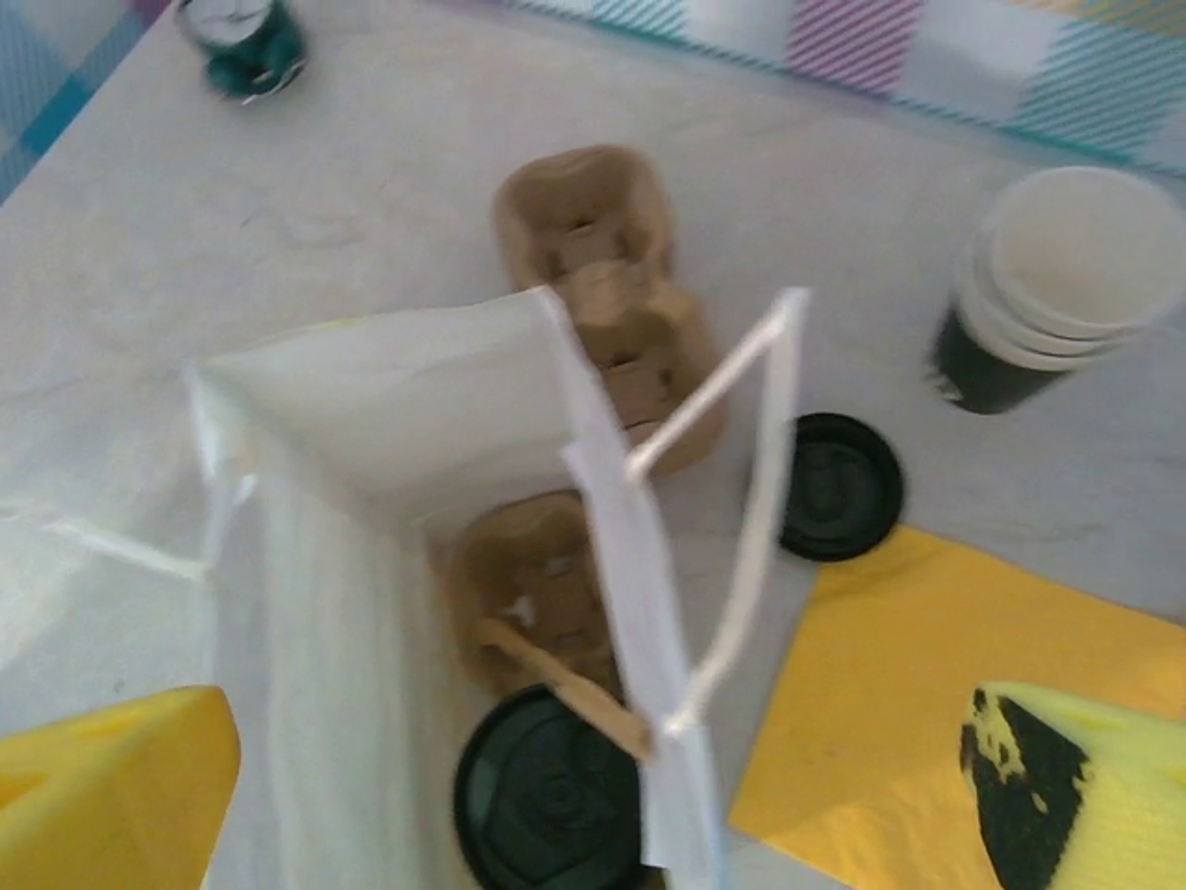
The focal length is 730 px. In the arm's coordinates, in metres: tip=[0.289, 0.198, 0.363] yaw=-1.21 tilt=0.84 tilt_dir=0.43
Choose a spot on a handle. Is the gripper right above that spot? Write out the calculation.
Handle: pixel (714, 503)
Going straight down, the gripper lands at: (630, 732)
Error right in the picture: about 0.048 m
Error up in the picture: about 0.137 m
Picture right, in the arm's axes = (cos(yaw), sin(yaw)) = (cos(-1.21), sin(-1.21)) = (0.353, -0.936)
Picture up, in the arm's axes = (-sin(yaw), cos(yaw)) = (0.936, 0.353)
Move = error right * picture right + error up * picture up = 0.048 * (0.353, -0.936) + 0.137 * (0.936, 0.353) = (0.145, 0.003) m
New position = tip + move = (0.289, 0.198) + (0.145, 0.003) = (0.434, 0.201) m
Length of the move = sqrt(0.145^2 + 0.003^2) = 0.145 m
Lined up (within 0.02 m)? 0.145 >= 0.02, so no
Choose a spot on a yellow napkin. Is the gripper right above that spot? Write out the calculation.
Yellow napkin: pixel (927, 705)
Going straight down, the gripper lands at: (630, 732)
Error right in the picture: about 0.158 m
Error up in the picture: about 0.014 m
Picture right, in the arm's axes = (cos(yaw), sin(yaw)) = (cos(-1.21), sin(-1.21)) = (0.353, -0.936)
Picture up, in the arm's axes = (-sin(yaw), cos(yaw)) = (0.936, 0.353)
Move = error right * picture right + error up * picture up = 0.158 * (0.353, -0.936) + 0.014 * (0.936, 0.353) = (0.069, -0.143) m
New position = tip + move = (0.289, 0.198) + (0.069, -0.143) = (0.358, 0.055) m
Length of the move = sqrt(0.069^2 + (-0.143)^2) = 0.159 m
Lined up (within 0.02 m)? 0.159 >= 0.02, so no
